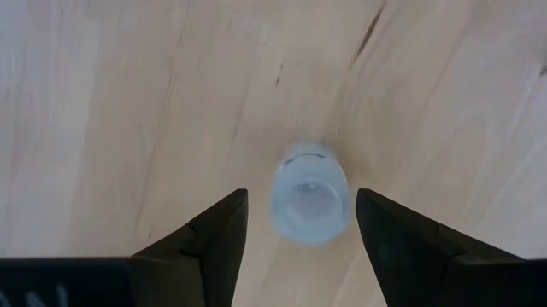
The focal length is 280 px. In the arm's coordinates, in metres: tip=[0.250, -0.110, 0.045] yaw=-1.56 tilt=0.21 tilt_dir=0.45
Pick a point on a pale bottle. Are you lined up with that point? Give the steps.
Pale bottle: pixel (309, 192)
Where the gripper would land: (301, 204)
Offset right in the image ≈ 0.003 m
Offset up in the image ≈ 0.006 m
Image right, in the arm's axes = (cos(yaw), sin(yaw)) = (cos(-1.56), sin(-1.56)) = (0.011, -1.000)
Image up, in the arm's axes = (-sin(yaw), cos(yaw)) = (1.000, 0.011)
Move = offset right × image right + offset up × image up = 0.003 × (0.011, -1.000) + 0.006 × (1.000, 0.011) = (0.006, -0.003) m
Goal = tip + move = (0.250, -0.110) + (0.006, -0.003) = (0.256, -0.113) m
Length of the move = √(0.006² + (-0.003)²) = 0.007 m
Lined up (within 0.02 m)? 0.007 < 0.02, so yes
